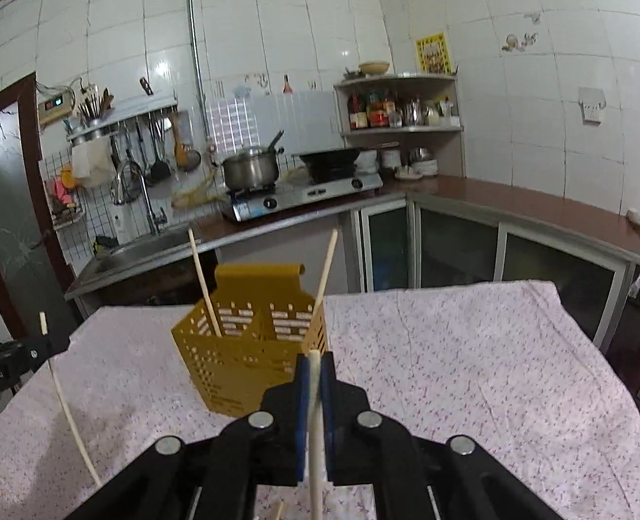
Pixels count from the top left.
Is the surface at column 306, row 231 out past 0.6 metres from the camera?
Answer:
Yes
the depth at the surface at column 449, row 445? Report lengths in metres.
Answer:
0.060 metres
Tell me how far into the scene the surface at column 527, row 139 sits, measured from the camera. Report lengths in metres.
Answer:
1.199 metres
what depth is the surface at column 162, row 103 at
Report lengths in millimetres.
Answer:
1184 millimetres
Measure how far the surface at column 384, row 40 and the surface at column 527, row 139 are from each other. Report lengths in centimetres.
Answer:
125.4 centimetres
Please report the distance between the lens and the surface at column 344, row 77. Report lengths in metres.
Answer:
1.640 metres
